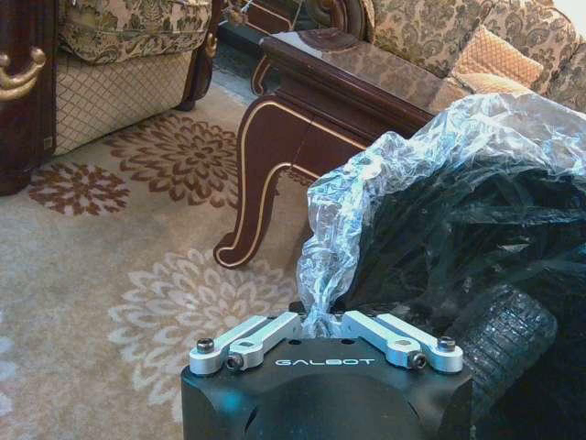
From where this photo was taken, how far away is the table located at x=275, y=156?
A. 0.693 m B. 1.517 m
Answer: A. 0.693 m
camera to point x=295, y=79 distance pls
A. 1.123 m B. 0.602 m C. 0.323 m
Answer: B. 0.602 m
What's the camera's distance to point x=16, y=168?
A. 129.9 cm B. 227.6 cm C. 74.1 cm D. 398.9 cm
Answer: C. 74.1 cm
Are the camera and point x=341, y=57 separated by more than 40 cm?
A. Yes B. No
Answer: A. Yes
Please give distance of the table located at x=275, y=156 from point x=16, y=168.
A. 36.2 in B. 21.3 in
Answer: B. 21.3 in
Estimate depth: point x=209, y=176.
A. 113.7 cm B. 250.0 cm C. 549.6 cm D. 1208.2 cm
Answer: A. 113.7 cm
